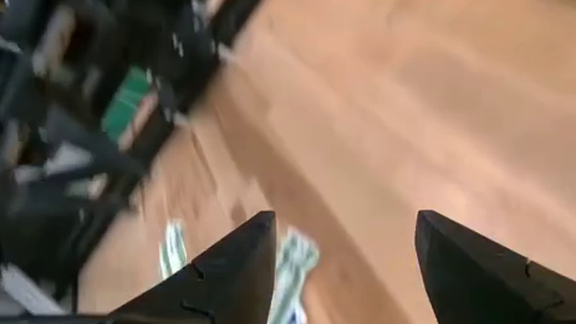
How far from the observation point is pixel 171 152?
0.55 metres

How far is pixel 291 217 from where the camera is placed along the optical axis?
0.32 metres

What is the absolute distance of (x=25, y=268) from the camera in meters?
0.60

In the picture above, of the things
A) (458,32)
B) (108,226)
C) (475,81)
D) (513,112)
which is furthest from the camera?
(108,226)

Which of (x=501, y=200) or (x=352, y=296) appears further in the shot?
(x=352, y=296)

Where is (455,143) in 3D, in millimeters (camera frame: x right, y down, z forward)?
(100, -11, 233)

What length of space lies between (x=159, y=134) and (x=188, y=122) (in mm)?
54

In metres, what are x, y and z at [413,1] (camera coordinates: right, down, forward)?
(0.097, -0.124, 0.304)

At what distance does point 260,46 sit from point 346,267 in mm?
298

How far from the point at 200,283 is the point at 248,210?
0.30 metres

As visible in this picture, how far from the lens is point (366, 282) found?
0.804ft

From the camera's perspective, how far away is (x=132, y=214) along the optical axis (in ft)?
1.85

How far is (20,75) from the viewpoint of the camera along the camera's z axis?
226 millimetres

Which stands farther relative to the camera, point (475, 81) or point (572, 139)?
point (475, 81)

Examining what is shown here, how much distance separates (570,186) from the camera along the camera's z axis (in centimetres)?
17.9

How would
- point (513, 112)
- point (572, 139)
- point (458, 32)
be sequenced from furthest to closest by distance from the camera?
1. point (458, 32)
2. point (513, 112)
3. point (572, 139)

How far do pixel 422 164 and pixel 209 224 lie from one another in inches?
9.25

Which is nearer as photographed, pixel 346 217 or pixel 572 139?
pixel 572 139

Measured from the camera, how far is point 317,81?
36.0cm

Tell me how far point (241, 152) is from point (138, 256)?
0.20m

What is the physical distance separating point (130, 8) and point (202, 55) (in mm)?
97

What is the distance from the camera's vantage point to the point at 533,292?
6.1 cm

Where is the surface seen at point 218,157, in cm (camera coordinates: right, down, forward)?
(-7.5, -0.5, 44.4)
